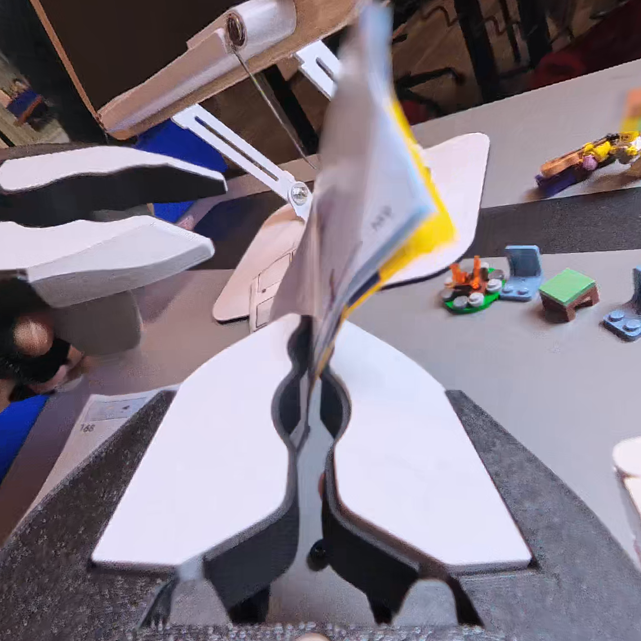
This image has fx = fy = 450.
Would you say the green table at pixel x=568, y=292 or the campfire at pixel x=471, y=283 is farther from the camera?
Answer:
the campfire
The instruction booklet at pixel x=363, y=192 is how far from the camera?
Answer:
approximately 0.084 m
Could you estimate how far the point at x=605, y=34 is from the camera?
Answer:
approximately 1.534 m
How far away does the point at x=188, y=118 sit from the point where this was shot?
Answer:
approximately 0.353 m
